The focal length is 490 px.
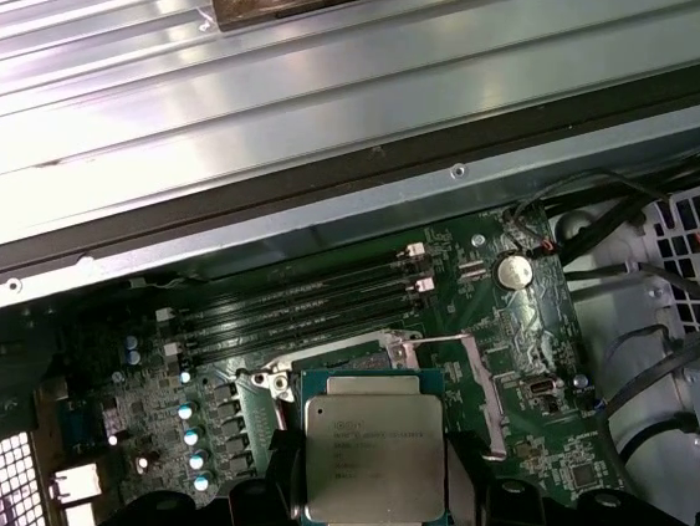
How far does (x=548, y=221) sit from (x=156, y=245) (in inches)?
9.13

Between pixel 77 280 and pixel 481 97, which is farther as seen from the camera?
pixel 481 97

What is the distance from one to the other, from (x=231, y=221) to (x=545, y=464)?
0.787ft

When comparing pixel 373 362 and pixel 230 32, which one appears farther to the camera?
pixel 230 32

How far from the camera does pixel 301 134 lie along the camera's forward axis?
0.316 meters

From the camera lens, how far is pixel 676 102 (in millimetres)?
149

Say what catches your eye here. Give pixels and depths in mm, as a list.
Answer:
- cpu (371, 452): 150 mm

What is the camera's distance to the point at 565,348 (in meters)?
0.290

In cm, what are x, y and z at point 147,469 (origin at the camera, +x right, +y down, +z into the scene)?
(-11.9, 12.1, 28.6)

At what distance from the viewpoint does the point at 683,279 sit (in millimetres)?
279

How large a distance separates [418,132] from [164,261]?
0.696 ft

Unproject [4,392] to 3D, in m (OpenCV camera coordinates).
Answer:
(-0.158, 0.059, 0.221)

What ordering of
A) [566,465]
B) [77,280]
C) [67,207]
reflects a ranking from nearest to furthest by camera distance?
[77,280] → [566,465] → [67,207]

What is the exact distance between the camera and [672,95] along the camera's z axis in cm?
14.9

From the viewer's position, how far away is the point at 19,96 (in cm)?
32.1

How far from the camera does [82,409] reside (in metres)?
0.288

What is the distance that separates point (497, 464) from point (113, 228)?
245mm

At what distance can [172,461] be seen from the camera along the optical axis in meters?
0.287
